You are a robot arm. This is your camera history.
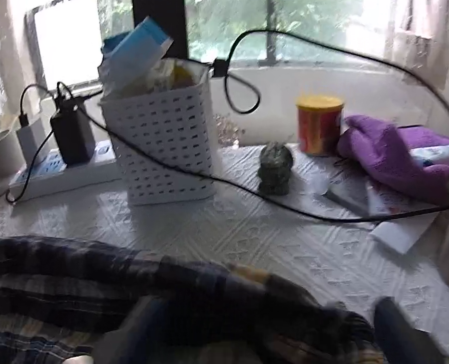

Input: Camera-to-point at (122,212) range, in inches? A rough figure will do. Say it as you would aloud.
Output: twelve inches
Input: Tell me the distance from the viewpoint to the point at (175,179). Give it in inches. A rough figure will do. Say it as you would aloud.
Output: twelve inches
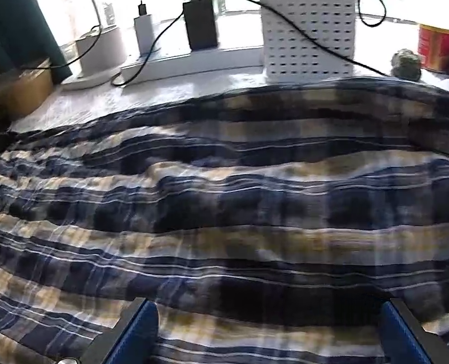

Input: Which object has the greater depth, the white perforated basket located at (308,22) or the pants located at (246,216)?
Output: the white perforated basket
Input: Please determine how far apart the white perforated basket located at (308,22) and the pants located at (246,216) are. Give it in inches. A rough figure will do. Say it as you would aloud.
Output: nine inches
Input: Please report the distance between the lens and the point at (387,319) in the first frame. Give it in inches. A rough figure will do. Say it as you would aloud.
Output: three inches
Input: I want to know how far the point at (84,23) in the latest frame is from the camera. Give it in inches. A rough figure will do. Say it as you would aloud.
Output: sixty inches
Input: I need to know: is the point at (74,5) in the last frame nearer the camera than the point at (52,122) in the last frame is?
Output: nope
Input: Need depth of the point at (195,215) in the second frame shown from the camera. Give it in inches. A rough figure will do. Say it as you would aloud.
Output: six inches
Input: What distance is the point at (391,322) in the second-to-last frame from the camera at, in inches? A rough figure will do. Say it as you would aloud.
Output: three inches
